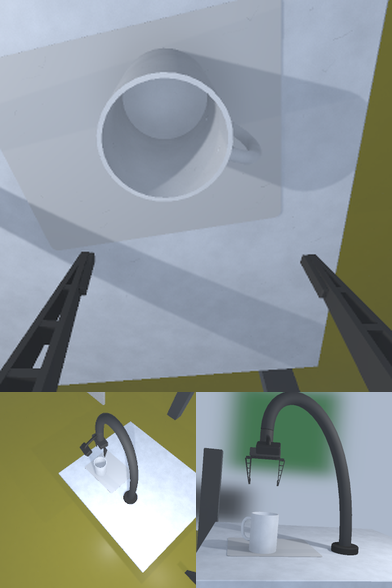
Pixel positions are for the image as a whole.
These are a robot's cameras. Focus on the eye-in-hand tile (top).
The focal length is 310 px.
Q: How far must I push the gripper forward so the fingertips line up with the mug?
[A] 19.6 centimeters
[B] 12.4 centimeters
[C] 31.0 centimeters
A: A
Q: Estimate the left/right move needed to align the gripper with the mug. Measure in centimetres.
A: Left 0.8 centimeters.
